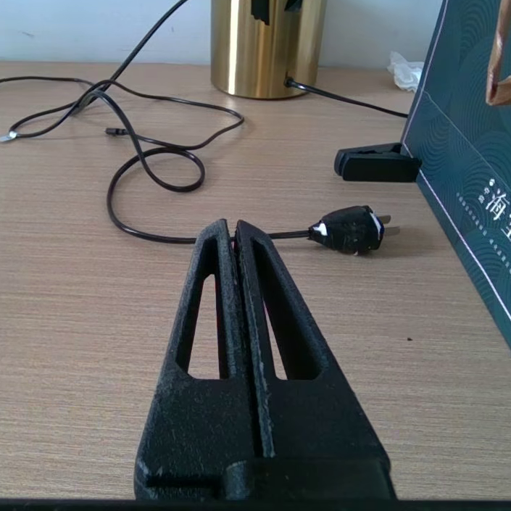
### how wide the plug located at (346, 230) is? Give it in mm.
30 mm

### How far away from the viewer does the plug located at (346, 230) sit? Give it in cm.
29.1 cm

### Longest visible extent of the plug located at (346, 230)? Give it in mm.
49 mm

